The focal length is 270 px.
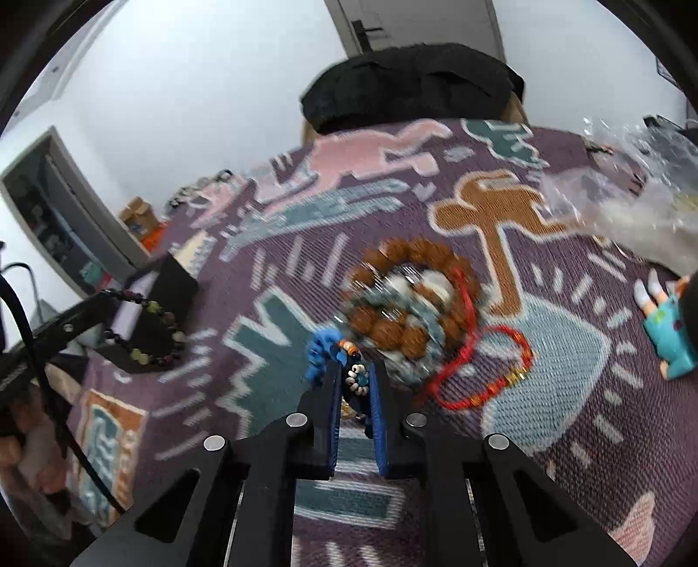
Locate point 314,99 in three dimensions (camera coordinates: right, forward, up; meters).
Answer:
(-0.086, 0.472, 0.448)

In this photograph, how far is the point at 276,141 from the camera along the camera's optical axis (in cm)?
145.9

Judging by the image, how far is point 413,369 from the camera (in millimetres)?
145

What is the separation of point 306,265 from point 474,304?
5.84 inches

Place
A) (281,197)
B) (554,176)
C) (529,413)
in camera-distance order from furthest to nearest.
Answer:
1. (281,197)
2. (554,176)
3. (529,413)

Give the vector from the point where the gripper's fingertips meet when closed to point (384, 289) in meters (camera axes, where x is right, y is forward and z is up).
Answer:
(0.019, 0.037, 0.043)

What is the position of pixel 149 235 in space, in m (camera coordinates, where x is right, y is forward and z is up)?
(-1.931, 1.957, 0.616)

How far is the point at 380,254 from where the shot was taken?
192 mm

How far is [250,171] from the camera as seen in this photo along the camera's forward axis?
41.4cm

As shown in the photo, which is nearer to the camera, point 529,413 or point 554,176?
point 529,413

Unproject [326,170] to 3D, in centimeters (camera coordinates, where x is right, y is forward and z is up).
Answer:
(-3.9, 35.8, 18.9)

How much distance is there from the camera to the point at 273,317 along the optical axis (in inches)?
8.45

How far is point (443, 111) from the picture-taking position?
1.314 ft

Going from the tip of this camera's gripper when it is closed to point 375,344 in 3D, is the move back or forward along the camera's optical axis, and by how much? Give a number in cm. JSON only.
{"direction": "forward", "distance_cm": 3.1}

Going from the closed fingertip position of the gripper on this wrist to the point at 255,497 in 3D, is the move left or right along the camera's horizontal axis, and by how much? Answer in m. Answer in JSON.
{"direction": "left", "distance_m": 0.024}

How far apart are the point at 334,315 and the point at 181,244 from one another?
1.198 feet

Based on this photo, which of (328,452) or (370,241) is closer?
(328,452)

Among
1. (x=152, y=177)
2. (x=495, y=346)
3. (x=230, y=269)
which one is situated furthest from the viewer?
(x=152, y=177)

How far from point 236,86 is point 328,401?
5.983ft

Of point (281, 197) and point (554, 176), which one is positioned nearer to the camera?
point (554, 176)

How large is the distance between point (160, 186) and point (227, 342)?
2.316 meters

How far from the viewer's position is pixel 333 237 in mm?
256

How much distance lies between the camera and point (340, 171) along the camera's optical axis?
1.136 ft

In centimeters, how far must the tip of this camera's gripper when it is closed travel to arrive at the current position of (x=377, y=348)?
3.3

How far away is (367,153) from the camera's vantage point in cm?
34.0

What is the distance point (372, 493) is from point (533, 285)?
0.549ft

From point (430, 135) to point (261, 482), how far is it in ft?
1.300
